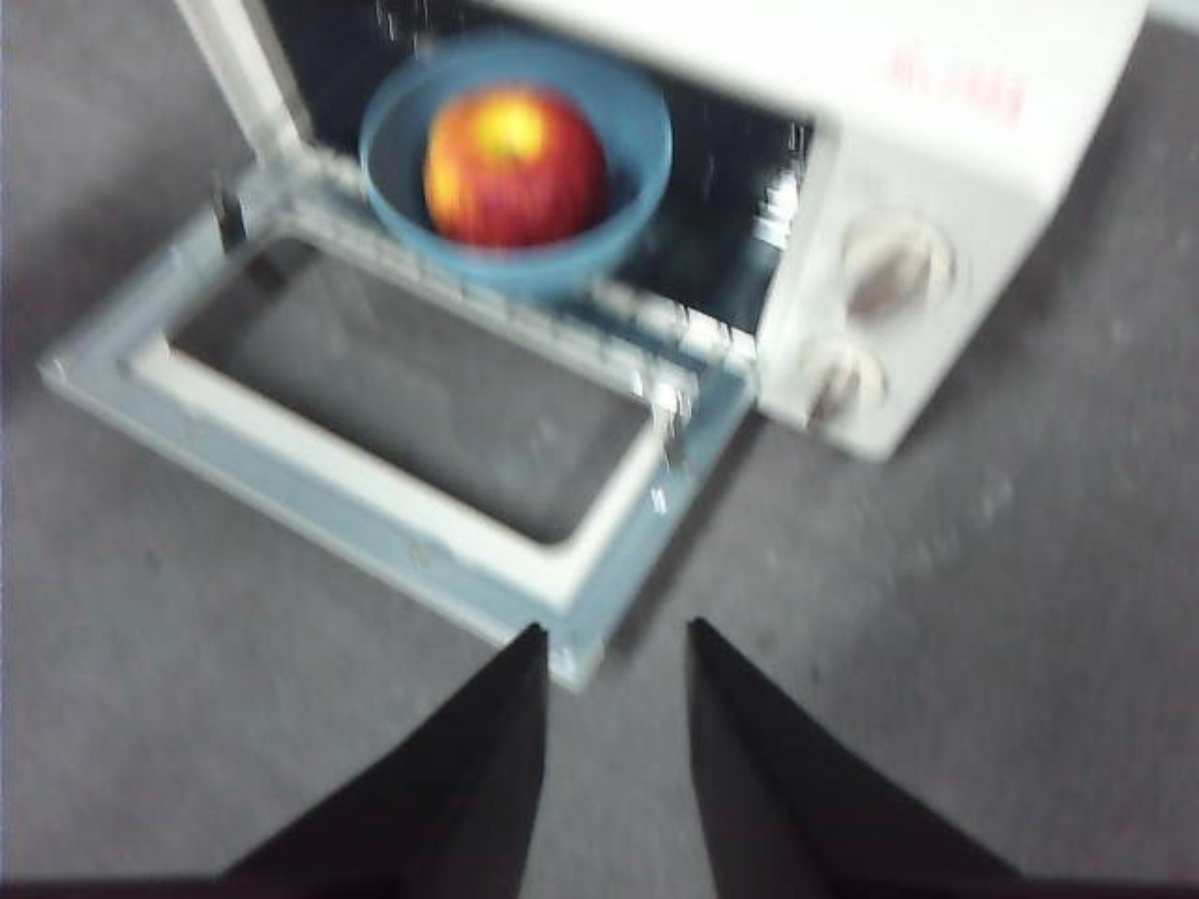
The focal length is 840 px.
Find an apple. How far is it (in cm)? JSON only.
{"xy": [514, 158], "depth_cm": 32.8}
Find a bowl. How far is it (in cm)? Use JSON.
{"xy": [622, 103], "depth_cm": 31.7}
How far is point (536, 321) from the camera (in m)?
0.41
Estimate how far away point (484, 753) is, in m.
0.09
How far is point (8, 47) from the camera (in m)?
0.55
